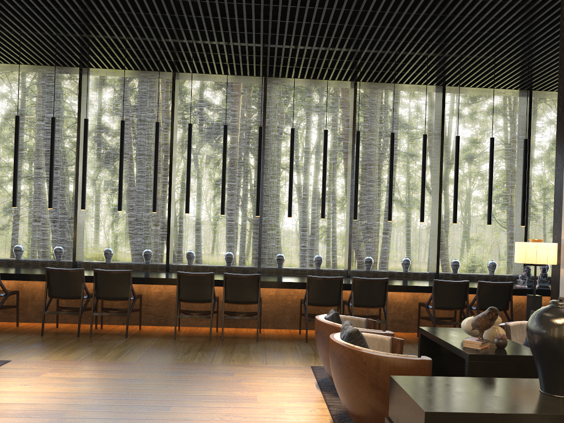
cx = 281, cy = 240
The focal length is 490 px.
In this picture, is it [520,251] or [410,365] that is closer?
[410,365]

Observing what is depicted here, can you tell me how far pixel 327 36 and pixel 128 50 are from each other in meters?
2.92

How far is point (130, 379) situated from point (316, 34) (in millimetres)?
4734

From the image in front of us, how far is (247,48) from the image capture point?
684cm

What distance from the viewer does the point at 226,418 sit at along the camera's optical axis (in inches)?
134

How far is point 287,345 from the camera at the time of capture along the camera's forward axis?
19.2 feet

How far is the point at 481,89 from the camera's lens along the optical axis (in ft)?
27.1

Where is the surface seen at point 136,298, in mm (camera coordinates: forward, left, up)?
(6242, 1858, -741)

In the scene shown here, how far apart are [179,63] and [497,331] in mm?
6485

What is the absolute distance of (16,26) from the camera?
6374 mm

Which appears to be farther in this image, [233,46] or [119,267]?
[119,267]

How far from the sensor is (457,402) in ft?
7.51

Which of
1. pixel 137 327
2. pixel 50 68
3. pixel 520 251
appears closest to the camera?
pixel 520 251

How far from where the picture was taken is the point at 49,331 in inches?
243

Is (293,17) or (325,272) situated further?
(325,272)

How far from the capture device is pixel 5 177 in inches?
808

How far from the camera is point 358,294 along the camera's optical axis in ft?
20.2

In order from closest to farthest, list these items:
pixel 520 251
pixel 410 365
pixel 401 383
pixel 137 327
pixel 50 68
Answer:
pixel 401 383 → pixel 410 365 → pixel 520 251 → pixel 137 327 → pixel 50 68

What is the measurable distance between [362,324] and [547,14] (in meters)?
4.25

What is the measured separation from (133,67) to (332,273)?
465 centimetres

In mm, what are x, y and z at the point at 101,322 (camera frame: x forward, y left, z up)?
(6424, 2376, -1082)

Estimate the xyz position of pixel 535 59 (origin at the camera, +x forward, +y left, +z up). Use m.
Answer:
(6.96, -3.61, 2.58)

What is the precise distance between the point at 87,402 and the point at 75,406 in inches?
4.3
